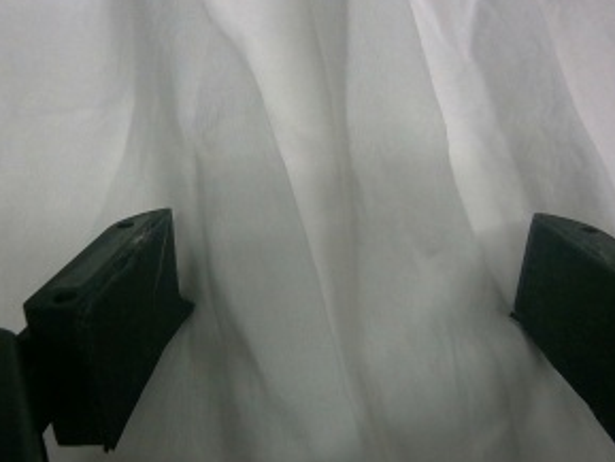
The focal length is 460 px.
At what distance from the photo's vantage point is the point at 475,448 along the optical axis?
0.308ft

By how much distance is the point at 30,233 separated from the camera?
5.10 inches

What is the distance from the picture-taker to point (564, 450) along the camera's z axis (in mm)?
94

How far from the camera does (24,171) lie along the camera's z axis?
14.3cm

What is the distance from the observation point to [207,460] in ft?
0.32

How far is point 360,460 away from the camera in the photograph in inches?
3.64

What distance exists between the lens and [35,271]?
0.12 metres

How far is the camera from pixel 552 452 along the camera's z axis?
0.308 ft

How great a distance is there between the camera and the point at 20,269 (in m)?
0.12
